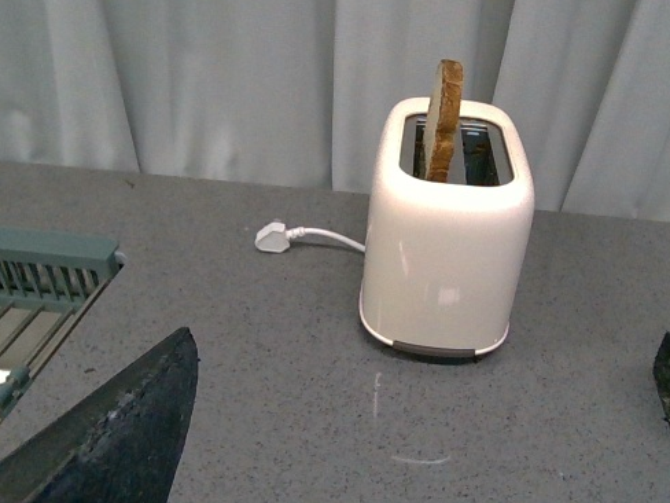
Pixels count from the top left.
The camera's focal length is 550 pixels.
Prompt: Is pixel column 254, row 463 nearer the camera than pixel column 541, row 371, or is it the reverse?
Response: Pixel column 254, row 463

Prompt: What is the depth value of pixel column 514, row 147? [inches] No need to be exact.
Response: ~18 in

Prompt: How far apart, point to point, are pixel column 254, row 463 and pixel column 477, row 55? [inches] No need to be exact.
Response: ~20 in

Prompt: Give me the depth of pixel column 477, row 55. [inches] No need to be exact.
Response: ~25 in

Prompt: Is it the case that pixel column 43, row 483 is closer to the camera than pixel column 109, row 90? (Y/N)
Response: Y

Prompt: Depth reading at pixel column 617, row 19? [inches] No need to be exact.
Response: ~23 in

